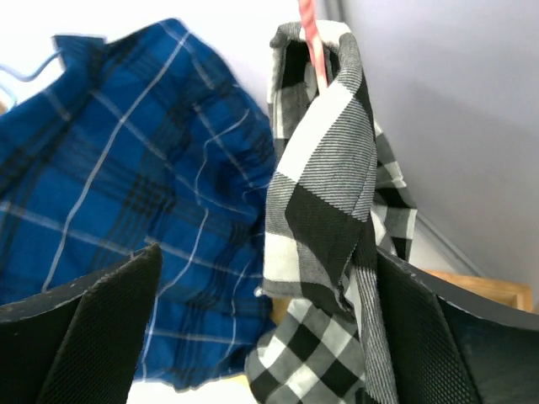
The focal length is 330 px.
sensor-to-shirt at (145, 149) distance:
0.357 m
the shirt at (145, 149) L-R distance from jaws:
left: 0.130 m
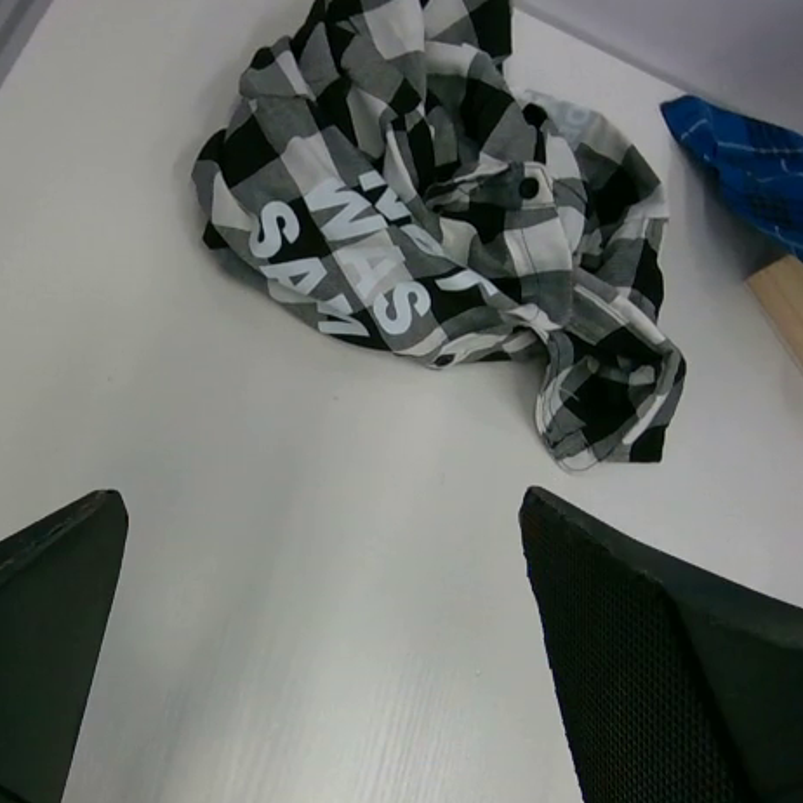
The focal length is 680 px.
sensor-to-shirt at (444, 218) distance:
0.437 m
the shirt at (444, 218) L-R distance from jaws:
right: 0.082 m
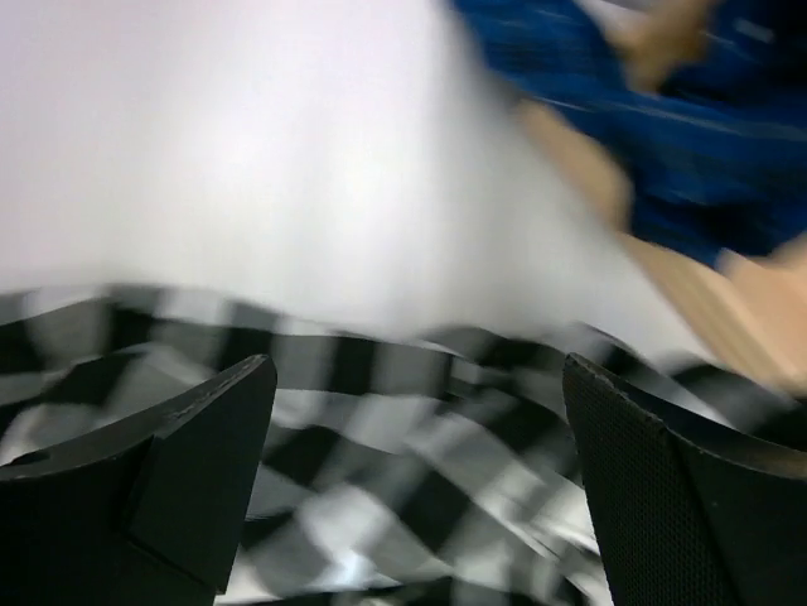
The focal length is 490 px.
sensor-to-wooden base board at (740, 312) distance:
0.423 m
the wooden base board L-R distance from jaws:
right: 0.284 m
